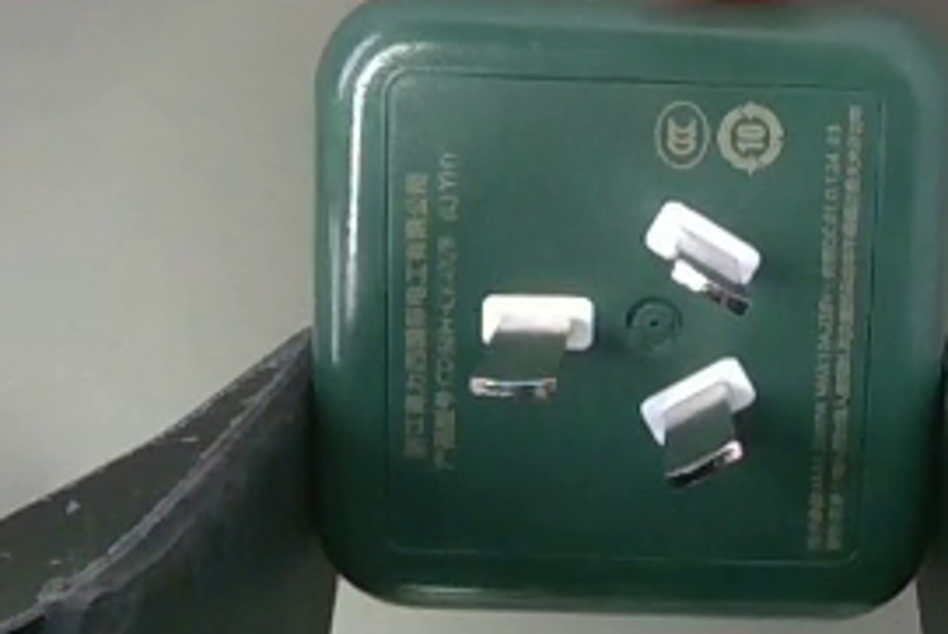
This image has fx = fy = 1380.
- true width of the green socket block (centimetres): 5.5
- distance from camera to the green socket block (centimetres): 11.9
